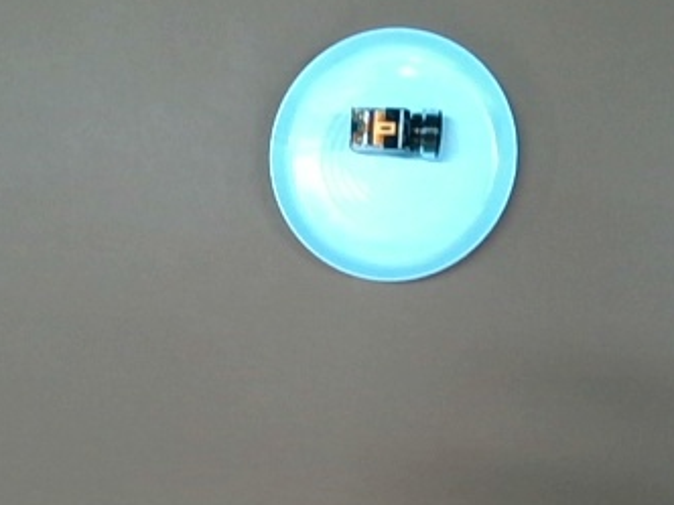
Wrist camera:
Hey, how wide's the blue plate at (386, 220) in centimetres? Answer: The physical width of the blue plate at (386, 220) comes out to 18.5 centimetres.
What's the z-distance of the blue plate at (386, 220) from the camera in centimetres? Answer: Looking through the camera, the blue plate at (386, 220) is about 61.1 centimetres away.
